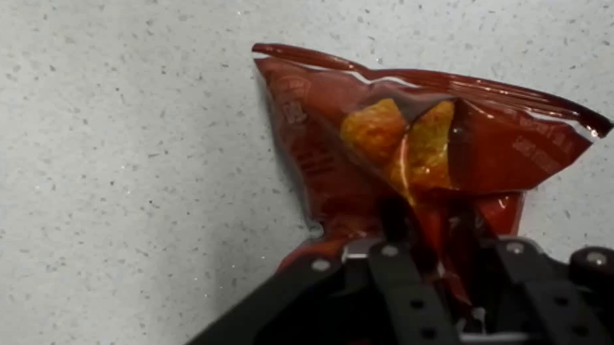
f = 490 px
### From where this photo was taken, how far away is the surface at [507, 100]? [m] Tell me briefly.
Around 0.155 metres.

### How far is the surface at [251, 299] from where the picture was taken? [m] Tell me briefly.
0.108 metres.

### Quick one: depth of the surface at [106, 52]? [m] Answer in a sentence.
Its depth is about 0.233 metres.

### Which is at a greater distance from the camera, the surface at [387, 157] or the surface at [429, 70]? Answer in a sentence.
The surface at [429, 70], it's more distant.

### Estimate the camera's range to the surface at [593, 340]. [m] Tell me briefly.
Around 0.083 metres.

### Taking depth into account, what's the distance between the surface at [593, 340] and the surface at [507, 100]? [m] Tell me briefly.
Roughly 0.091 metres in a straight line.

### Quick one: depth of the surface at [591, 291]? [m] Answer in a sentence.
The camera is 0.112 metres from the surface at [591, 291].

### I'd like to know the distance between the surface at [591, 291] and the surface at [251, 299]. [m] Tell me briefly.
Roughly 0.081 metres in a straight line.

